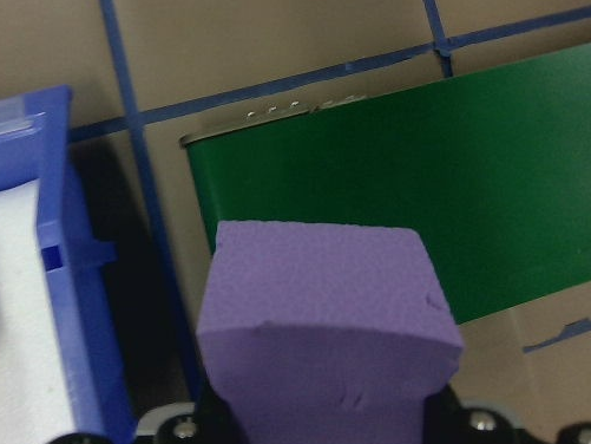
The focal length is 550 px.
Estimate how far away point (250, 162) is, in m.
0.326
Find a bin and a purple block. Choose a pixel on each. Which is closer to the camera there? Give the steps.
Bin: pixel (70, 285), depth ≈ 24.3 cm
Purple block: pixel (323, 326), depth ≈ 12.1 cm
Compare the depths: 12.1 < 24.3
Closer: purple block
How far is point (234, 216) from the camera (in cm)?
32.2
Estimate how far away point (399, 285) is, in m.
0.137
